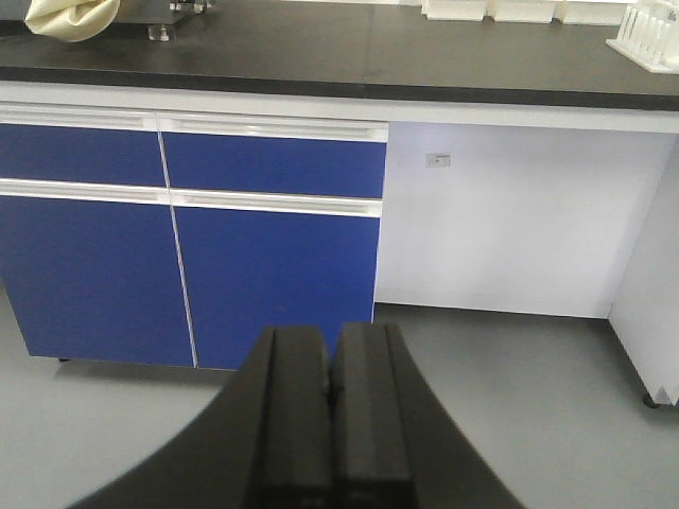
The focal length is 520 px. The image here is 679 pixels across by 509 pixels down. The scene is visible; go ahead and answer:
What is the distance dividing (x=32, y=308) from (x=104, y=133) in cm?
48.1

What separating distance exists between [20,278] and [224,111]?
1.978ft

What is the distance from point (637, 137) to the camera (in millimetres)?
1163

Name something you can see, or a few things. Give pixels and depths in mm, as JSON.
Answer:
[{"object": "blue drawers", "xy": [266, 163], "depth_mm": 917}]

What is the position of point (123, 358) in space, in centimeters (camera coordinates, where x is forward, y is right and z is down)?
(120.6, -46.5, 29.0)

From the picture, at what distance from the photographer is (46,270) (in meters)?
1.090

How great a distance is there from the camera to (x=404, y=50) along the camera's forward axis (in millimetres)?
985

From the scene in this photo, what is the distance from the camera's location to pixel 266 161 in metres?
0.915

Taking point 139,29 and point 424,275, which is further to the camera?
point 424,275

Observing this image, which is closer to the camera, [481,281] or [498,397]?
[498,397]

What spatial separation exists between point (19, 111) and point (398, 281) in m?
0.953

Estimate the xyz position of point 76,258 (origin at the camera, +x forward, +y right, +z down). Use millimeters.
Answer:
(1063, -503, 53)

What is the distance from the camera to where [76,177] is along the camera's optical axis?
3.171 ft

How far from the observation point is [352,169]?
0.907 meters

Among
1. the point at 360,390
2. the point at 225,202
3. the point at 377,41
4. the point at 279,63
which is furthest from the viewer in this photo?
the point at 377,41

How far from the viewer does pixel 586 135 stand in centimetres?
117.3

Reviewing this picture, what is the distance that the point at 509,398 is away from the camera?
1.181 m

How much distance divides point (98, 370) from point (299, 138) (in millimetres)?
788
